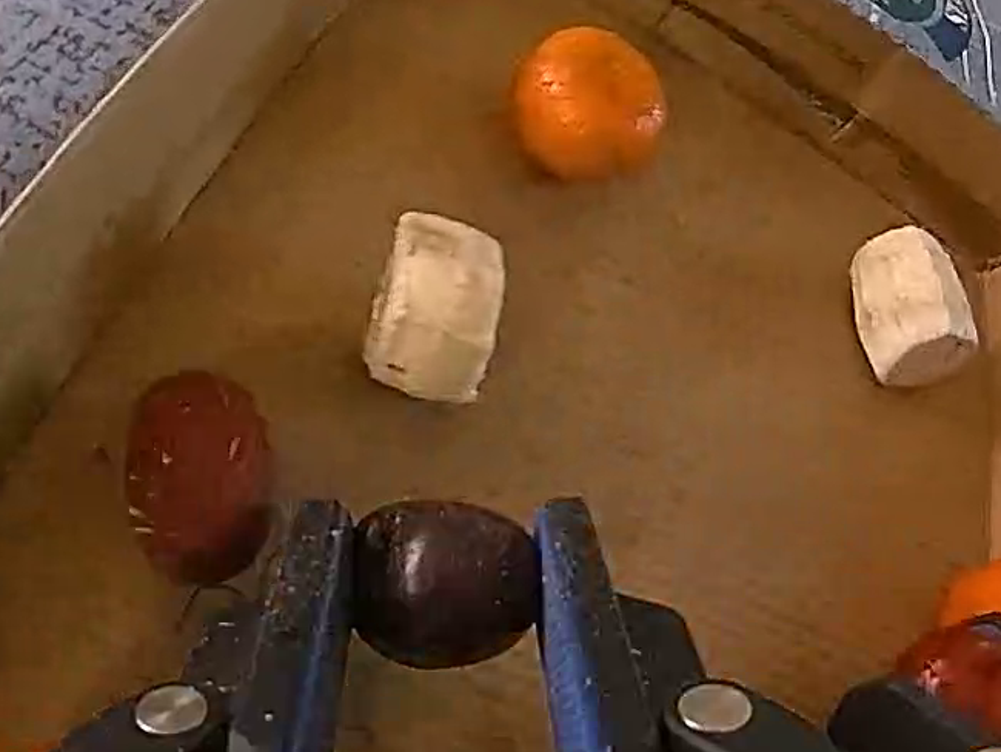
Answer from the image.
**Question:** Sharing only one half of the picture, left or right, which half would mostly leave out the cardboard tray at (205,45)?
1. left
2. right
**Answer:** 2

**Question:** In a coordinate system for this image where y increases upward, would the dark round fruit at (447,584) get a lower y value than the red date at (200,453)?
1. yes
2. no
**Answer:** 1

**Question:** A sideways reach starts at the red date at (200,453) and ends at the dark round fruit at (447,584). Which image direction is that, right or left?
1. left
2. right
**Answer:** 2

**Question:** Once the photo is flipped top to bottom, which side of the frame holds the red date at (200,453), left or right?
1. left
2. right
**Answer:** 1

